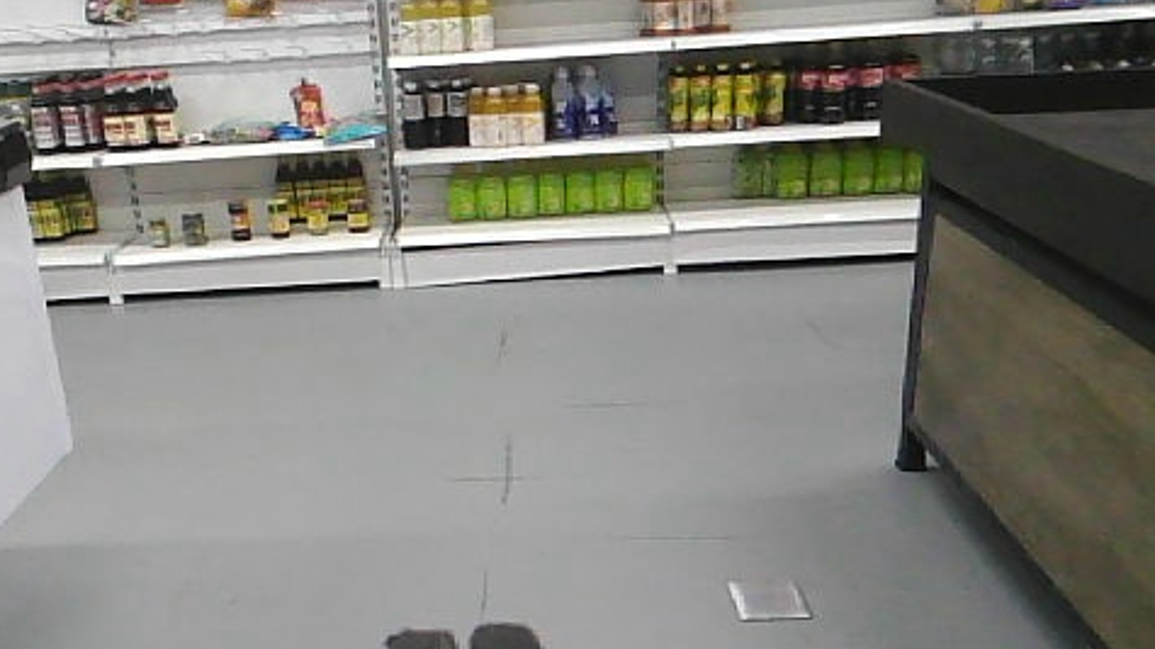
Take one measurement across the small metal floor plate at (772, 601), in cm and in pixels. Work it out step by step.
Actual size ≈ 11.6 cm
Edges: (733, 601), (806, 601)
Apparent size = 806 - 733 = 73 px
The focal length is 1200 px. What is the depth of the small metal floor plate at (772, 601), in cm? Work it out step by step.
Depth = focal length × actual size / apparent size = 1200 × 11.6 / 73 = 190.7 cm
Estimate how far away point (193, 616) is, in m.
2.053
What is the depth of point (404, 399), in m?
2.986
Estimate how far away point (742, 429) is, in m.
2.660
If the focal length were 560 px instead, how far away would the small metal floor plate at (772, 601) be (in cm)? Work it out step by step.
Depth = focal length × actual size / apparent size = 560 × 11.6 / 73 = 89.0 cm
